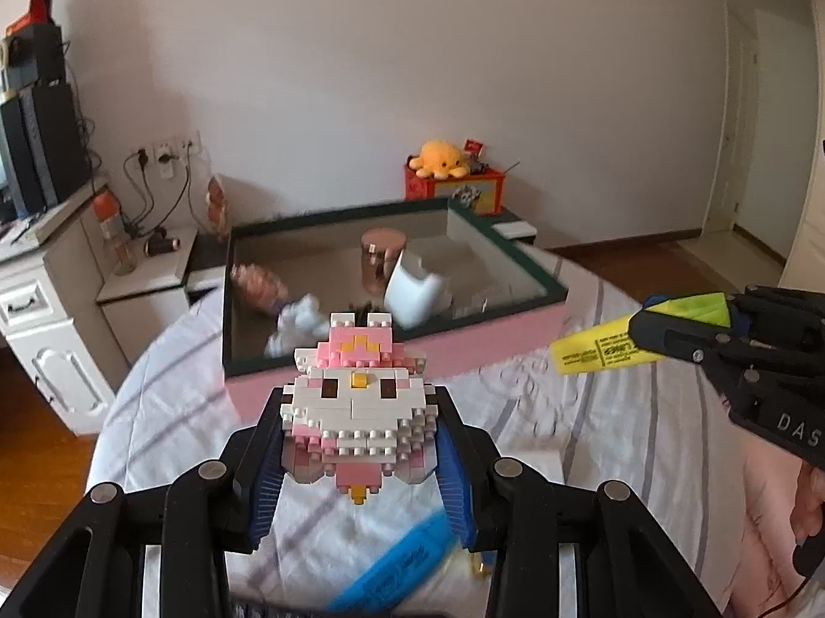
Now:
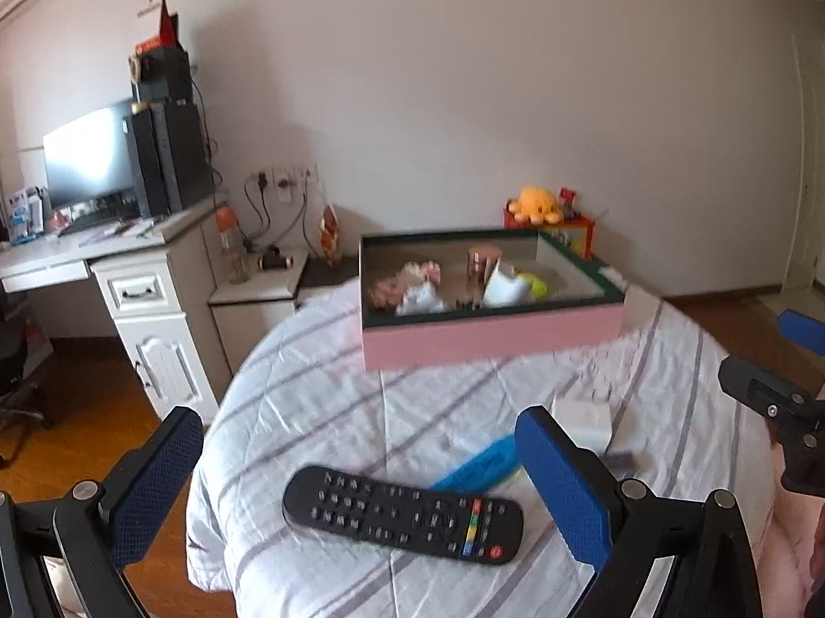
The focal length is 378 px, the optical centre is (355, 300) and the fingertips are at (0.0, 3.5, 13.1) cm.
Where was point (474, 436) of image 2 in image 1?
[386, 514]
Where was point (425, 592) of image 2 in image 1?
out of view
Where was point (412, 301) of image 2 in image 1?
[290, 323]
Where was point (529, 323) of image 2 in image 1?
[447, 344]
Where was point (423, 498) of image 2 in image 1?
out of view
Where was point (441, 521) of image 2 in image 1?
out of view
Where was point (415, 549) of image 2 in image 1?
out of view
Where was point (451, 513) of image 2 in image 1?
out of view
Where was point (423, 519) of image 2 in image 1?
out of view
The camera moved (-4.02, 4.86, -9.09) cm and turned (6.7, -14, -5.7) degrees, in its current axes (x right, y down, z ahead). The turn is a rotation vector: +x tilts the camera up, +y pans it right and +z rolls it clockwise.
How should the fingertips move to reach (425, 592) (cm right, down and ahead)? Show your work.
Same point in image 1: out of view, so can't triangulate
Depth ≈ 15.8 cm
Right of the camera ≈ 3.8 cm
Down from the camera ≈ 16.0 cm
Offset = (right, down, depth) - fingertips = (3.8, 16.0, 15.8) - (0.0, 3.5, 13.1) = (3.8, 12.5, 2.7) cm
Between the fingers? no
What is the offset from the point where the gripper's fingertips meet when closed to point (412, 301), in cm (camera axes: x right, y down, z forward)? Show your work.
Same point in image 1: (290, 323)
Lens distortion: small
Corrected for the turn = (290, 323) rotated by (-6.7, 14, 5.7) degrees = (379, 365)
Disparity in y = 365 - 301 = 64 px
Pixels from centre = 365 - 300 = 65 px
Depth = (focal length × move down - pixels from centre × move ahead) / disparity = (378 × 4.86 - 65 × (-9.09)) / 64 = (1837.08 - (-590.85)) / 64 = 2427.93 / 64 = 37.9 cm
Right of the camera = (x - centre x) × depth / focal length = (412 - 355) × 37.9 / 378 = 5.7 cm
Down from the camera = (y - centre y) × depth / focal length = (301 - 300) × 37.9 / 378 = 0.1 cm
Offset = (right, down, depth) - fingertips = (5.7, 0.1, 37.9) - (0.0, 3.5, 13.1) = (5.7, -3.4, 24.8) cm
Between the fingers? no
